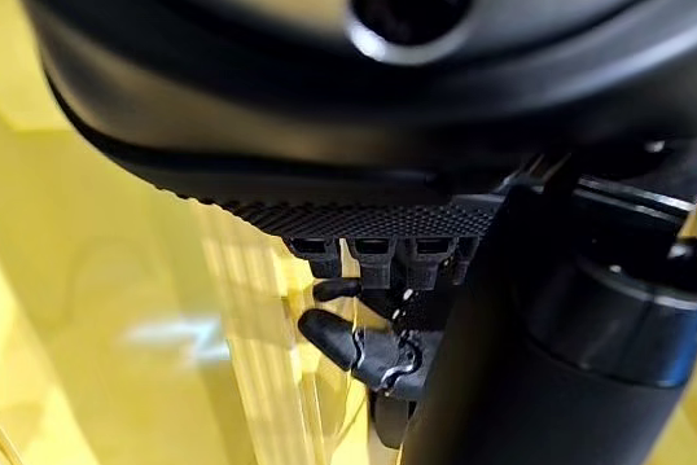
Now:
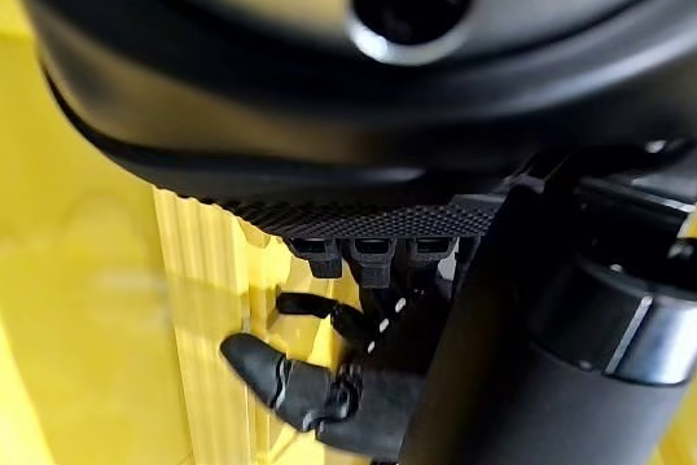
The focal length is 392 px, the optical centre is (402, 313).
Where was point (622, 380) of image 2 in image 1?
on the gripper
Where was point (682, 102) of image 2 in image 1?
on the gripper
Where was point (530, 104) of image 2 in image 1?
on the gripper
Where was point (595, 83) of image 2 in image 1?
on the gripper
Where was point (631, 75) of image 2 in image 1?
on the gripper
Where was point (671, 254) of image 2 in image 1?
on the gripper
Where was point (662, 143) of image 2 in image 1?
on the gripper
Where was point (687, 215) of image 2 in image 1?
on the gripper
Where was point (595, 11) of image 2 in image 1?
on the gripper
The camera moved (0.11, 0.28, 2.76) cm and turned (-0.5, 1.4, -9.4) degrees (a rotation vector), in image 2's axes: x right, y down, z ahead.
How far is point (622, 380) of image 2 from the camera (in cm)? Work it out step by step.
In image 1: it moves with the camera, so can't triangulate
Estimated depth ~ 5.8 cm
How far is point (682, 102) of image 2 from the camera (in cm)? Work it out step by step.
In image 1: it moves with the camera, so can't triangulate
Estimated depth ~ 4.8 cm
